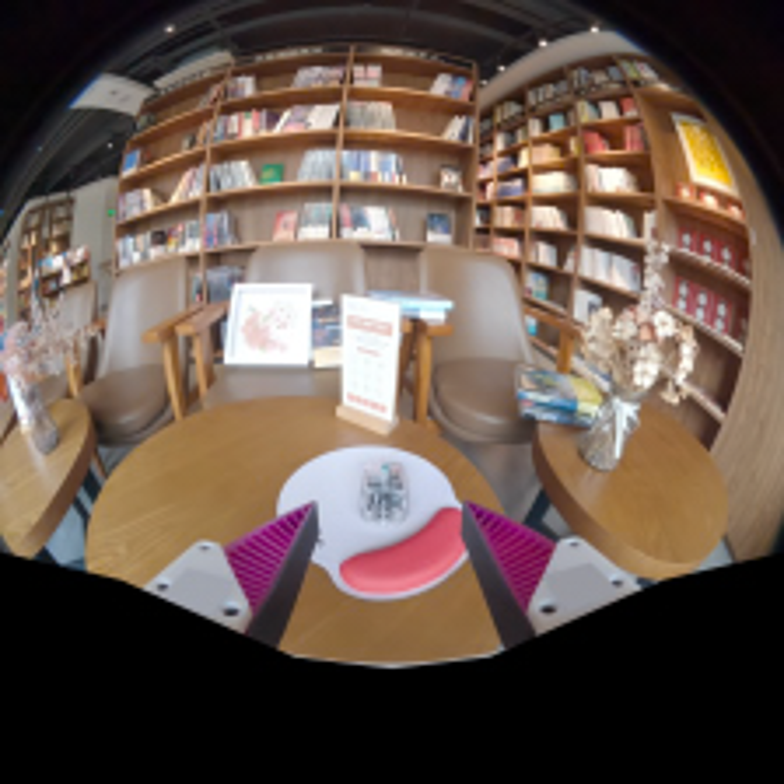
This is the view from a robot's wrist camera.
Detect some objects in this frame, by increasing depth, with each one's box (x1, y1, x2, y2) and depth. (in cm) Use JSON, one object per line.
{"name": "red sausage-shaped object", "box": [340, 508, 466, 595], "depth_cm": 28.4}
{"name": "glass vase", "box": [578, 385, 648, 472], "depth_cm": 40.1}
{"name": "white round placemat", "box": [276, 448, 466, 602], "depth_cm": 40.6}
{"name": "white menu sign", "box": [343, 294, 399, 424], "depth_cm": 46.5}
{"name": "book", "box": [514, 368, 602, 416], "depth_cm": 59.6}
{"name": "brown leather chair", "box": [420, 245, 539, 444], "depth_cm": 86.6}
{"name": "white framed picture", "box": [224, 284, 312, 364], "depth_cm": 96.9}
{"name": "book", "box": [312, 301, 343, 368], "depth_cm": 98.8}
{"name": "brown leather chair", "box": [178, 242, 364, 410], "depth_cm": 103.6}
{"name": "book", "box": [259, 164, 284, 186], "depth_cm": 157.2}
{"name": "book", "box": [273, 210, 298, 242], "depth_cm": 181.6}
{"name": "book", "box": [427, 214, 452, 245], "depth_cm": 187.7}

